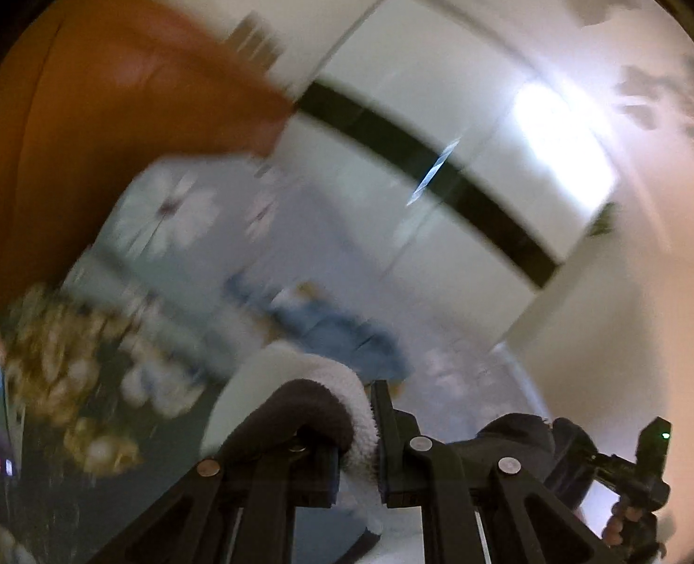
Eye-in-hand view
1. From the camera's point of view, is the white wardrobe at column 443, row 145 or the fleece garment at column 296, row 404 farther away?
The white wardrobe is deeper.
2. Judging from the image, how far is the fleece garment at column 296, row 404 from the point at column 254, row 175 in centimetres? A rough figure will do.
My estimate is 90 cm.
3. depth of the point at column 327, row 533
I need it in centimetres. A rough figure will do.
It's about 34 cm away.
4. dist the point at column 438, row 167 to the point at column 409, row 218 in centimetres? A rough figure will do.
Estimated: 38 cm.
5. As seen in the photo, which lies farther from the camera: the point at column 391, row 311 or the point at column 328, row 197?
The point at column 328, row 197, it's more distant.
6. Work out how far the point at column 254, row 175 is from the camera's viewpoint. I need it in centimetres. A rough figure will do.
84 cm from the camera.
